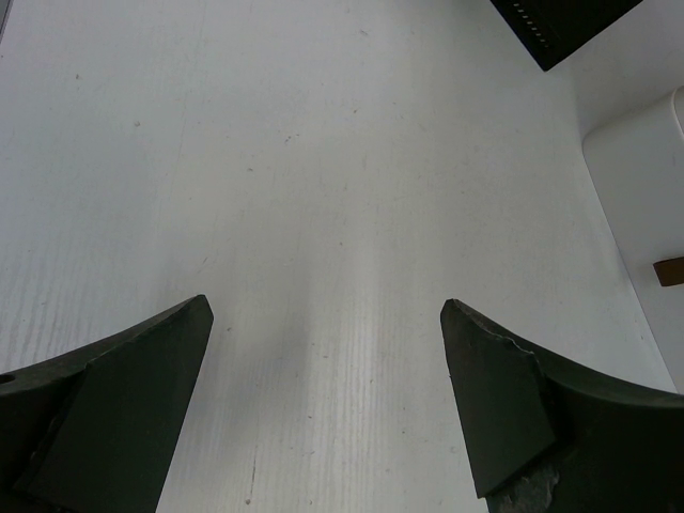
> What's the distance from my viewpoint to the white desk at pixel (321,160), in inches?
10.7 in
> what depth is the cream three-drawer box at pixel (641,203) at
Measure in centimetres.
34.4 cm
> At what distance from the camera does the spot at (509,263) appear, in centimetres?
31.8 cm
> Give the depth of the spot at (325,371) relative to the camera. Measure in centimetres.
24.6 cm
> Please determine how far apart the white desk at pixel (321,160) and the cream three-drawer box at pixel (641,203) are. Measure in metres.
0.273 m
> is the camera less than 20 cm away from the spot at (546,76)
no
